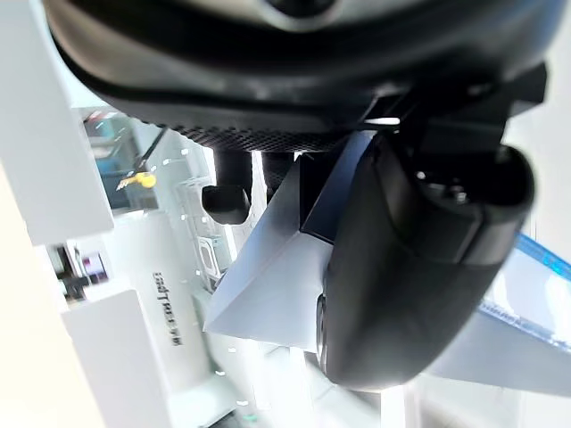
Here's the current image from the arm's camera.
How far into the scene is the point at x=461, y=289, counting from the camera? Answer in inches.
1.9 inches
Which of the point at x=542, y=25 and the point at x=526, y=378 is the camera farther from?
the point at x=526, y=378
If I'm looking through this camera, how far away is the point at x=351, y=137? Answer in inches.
3.5 inches
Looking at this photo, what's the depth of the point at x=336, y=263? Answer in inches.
2.7 inches
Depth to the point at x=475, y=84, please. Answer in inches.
1.8 inches
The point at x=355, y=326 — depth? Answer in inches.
2.4 inches
